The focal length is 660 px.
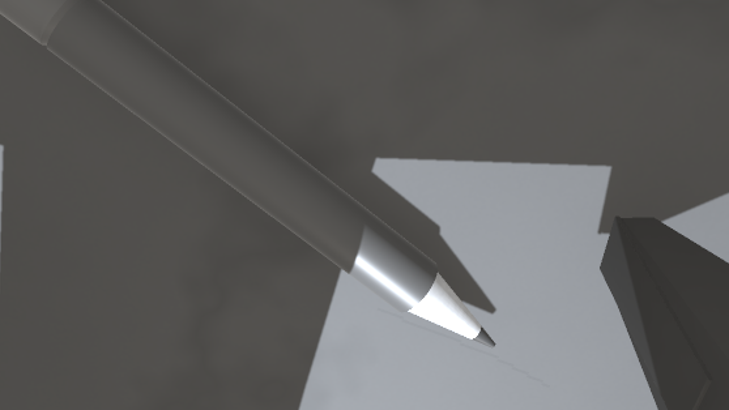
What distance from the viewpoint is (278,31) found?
9.8 centimetres

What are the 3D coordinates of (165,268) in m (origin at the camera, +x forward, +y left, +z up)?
(0.115, 0.035, -0.011)

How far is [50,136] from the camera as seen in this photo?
10.5 cm

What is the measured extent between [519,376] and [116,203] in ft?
0.26

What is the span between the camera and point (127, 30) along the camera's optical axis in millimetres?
91

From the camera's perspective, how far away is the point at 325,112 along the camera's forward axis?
0.10m

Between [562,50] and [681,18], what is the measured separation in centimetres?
1.7

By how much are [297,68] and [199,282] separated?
4.2 centimetres

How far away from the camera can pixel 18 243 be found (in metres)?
0.11

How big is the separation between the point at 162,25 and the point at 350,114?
1.23 inches

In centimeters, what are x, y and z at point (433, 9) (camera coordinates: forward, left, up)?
(9.7, -1.0, 2.9)

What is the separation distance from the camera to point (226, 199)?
10.9 centimetres

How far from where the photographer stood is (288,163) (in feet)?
0.32

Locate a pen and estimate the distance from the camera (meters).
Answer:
(225,140), 0.095 meters

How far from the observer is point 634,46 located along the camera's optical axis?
9.9 cm
